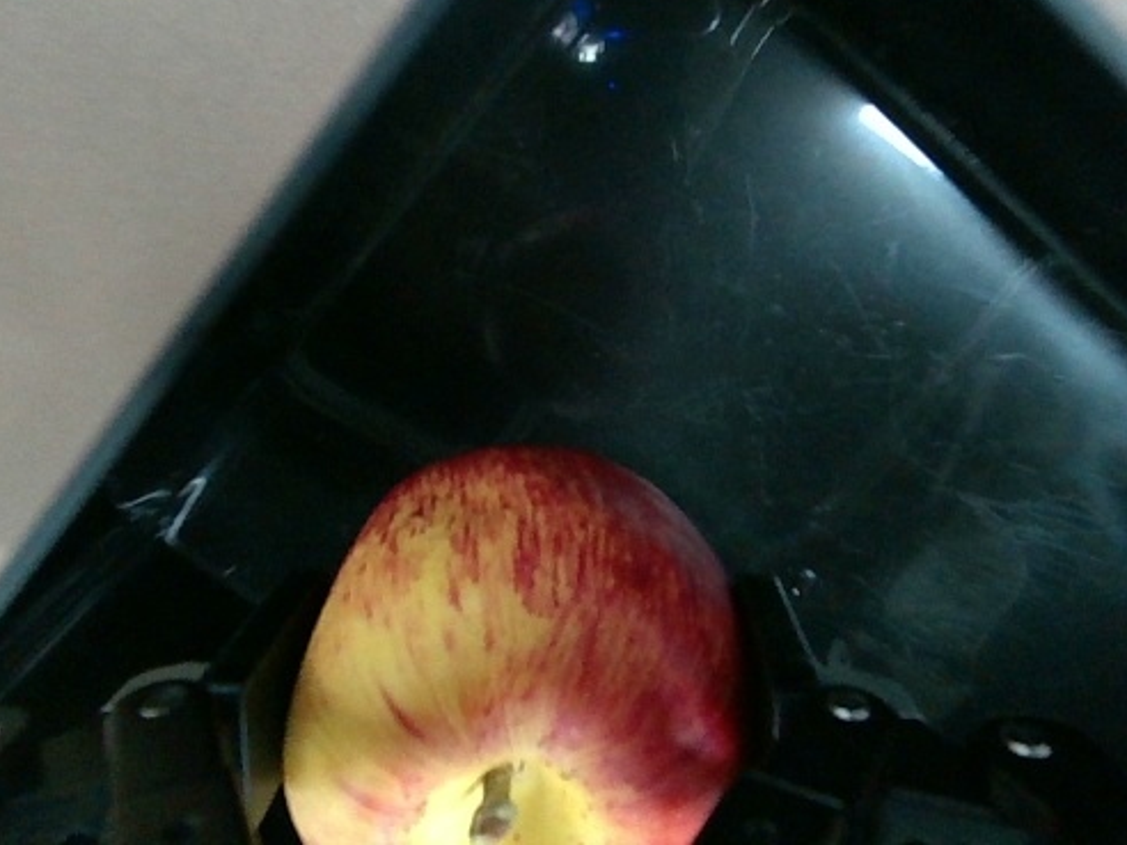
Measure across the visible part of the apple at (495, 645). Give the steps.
Actual span ≈ 6.2 cm
Opposite edges: (308, 645), (738, 645)
Span in pixels = 738 − 308 = 430 px
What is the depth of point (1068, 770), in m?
0.097
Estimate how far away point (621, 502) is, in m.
0.134
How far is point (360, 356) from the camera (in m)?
0.231
